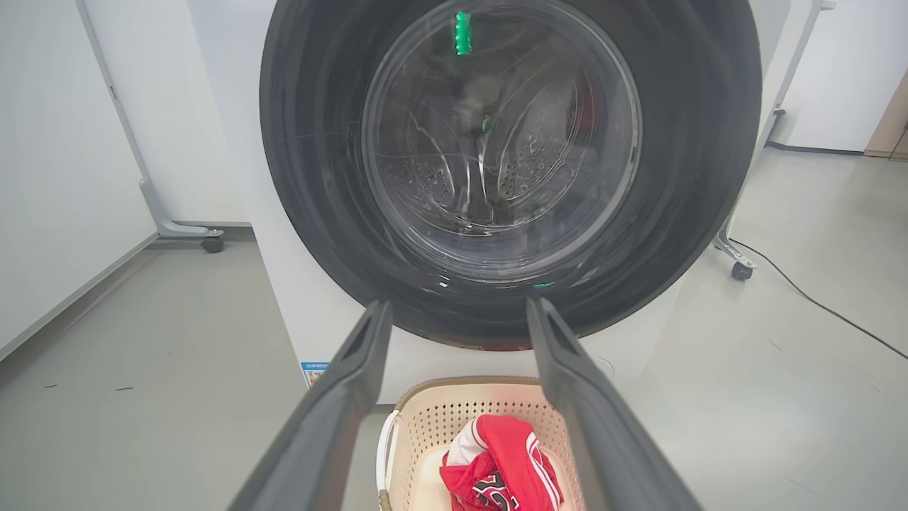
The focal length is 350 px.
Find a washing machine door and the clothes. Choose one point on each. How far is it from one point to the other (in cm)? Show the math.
Washing machine door: pixel (680, 142), depth ≈ 30.8 cm
Clothes: pixel (504, 461), depth ≈ 38.6 cm
Offset in the image plane ≈ 36.7 cm
Depth offset = 38.6 - 30.8 = 7.8 cm
Total distance = √(offset in the image plane² + depth offset²) = √(36.7² + 7.8²) = 37.5 cm
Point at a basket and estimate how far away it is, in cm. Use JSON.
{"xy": [454, 415], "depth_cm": 49.3}
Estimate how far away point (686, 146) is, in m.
0.306
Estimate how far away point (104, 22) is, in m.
0.724
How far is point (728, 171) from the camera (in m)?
0.294
